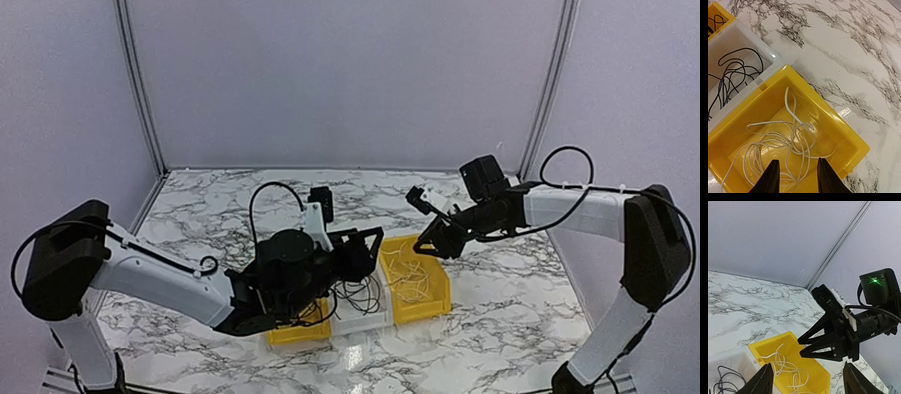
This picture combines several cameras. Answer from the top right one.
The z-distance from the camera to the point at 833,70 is 0.224 m.
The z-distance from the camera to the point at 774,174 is 0.075 m.
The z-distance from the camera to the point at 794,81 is 0.134 m.
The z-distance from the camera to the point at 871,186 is 0.167 m.
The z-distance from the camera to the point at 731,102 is 0.131 m.
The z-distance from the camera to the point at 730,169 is 0.161 m.
